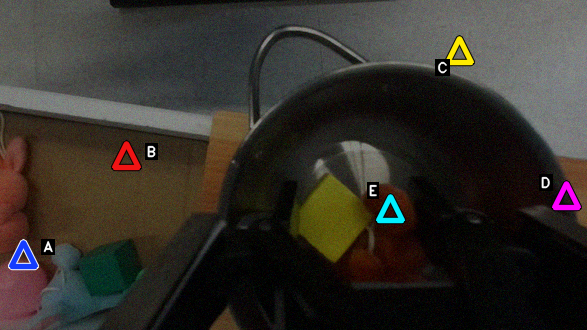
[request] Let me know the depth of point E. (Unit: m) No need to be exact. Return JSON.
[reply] {"answer_m": 0.17}
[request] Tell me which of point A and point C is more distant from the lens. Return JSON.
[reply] {"answer": "point C"}
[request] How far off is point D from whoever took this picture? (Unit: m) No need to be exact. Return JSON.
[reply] {"answer_m": 0.14}
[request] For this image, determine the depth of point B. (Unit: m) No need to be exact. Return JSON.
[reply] {"answer_m": 0.30}
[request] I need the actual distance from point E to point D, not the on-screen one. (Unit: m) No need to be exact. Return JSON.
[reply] {"answer_m": 0.07}
